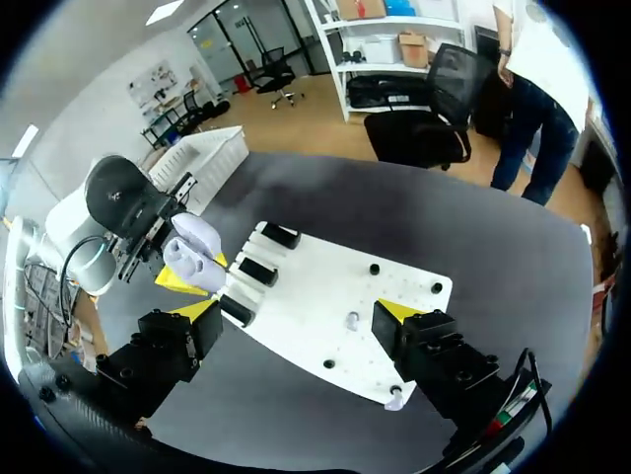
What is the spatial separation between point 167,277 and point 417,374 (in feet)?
0.552

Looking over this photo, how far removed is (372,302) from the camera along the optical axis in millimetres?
219

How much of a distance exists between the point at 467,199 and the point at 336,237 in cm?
21.8

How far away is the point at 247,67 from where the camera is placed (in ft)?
10.533

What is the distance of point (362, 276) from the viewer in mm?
240

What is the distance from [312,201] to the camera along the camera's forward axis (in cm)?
34.0

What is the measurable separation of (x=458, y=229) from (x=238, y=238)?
0.348 m

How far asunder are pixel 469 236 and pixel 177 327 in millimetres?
317

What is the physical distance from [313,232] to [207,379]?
276mm

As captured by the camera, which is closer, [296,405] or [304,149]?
[296,405]

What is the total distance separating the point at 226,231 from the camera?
0.369 m

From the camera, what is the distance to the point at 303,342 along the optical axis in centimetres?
21.8

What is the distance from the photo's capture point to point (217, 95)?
3.691 meters

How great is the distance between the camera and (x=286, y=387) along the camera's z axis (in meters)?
0.195

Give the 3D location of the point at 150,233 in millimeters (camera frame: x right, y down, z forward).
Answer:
(-154, 3, 169)

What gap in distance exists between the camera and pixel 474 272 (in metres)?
0.194

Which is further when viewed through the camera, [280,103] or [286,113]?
[280,103]

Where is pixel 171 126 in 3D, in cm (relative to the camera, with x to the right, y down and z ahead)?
(-207.5, -161.5, 248.5)

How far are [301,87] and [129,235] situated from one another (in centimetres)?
355.5

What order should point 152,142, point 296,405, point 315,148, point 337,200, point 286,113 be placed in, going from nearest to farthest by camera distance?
1. point 296,405
2. point 337,200
3. point 315,148
4. point 286,113
5. point 152,142

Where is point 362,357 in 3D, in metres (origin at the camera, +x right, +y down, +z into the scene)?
(0.063, 0.137, 0.188)

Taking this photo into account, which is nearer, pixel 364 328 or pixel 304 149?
pixel 364 328

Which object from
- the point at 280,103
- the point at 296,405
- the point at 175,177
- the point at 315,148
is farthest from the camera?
the point at 280,103
